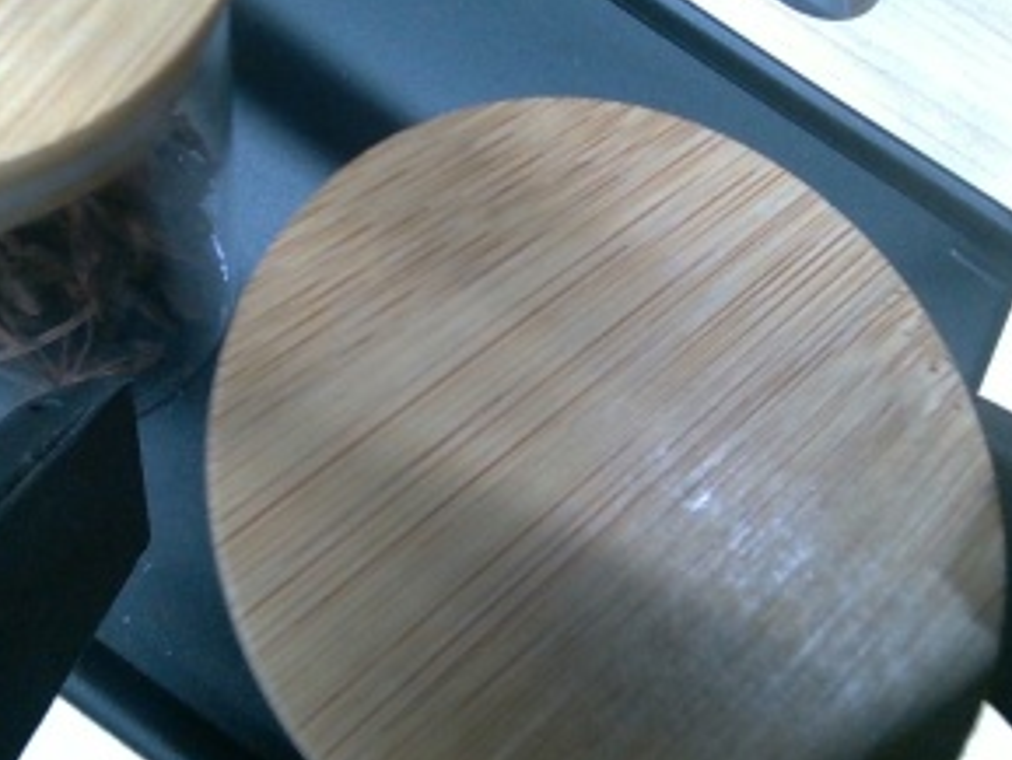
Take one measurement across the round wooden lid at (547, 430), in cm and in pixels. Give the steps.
Real size ≈ 6.1 cm
Opposite edges: (211, 430), (978, 430)
Size in the image = 978 - 211 = 767 px
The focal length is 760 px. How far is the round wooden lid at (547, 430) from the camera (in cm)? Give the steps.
Depth = focal length × real size / size in the image = 760 × 6.1 / 767 = 6.0 cm
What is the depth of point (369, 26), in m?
0.18
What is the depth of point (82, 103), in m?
0.06
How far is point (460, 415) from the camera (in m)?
0.06
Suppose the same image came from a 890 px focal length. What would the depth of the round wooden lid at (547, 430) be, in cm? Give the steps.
Depth = focal length × real size / size in the image = 890 × 6.1 / 767 = 7.1 cm
